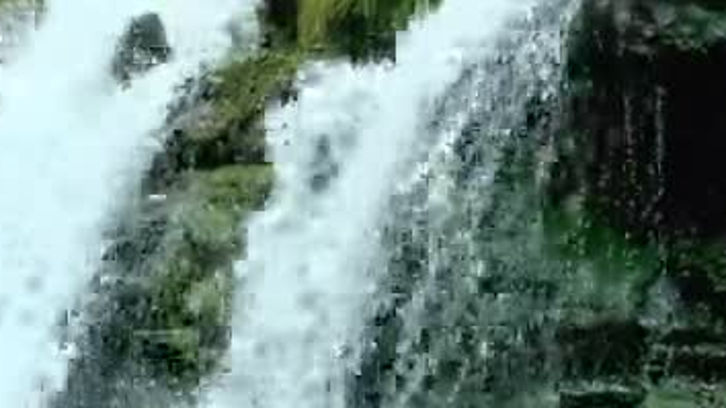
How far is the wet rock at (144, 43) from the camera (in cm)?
800.0
